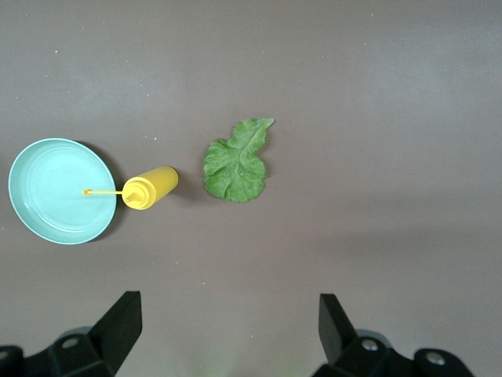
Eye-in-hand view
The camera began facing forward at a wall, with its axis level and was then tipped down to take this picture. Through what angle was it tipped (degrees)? 79°
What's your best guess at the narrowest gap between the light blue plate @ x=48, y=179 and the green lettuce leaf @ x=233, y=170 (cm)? 16 cm
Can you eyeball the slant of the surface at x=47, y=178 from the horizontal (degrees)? 2°
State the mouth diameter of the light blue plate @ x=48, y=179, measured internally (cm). 19 cm
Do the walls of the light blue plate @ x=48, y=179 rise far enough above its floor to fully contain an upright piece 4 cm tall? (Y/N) N
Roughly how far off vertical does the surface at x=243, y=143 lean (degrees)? 75°
